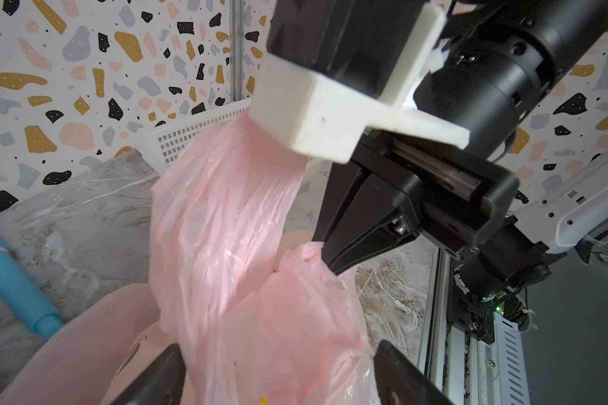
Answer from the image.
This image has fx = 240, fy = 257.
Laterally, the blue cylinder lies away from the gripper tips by 29.5 cm to the left.
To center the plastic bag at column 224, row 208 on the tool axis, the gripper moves 2.2 cm to the left and 5.0 cm up.
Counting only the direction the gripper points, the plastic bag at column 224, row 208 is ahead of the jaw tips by 2.2 cm.
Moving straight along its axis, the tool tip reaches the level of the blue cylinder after 14.5 cm.
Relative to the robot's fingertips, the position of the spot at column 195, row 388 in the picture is lower.
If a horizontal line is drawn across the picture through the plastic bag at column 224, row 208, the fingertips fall below it.
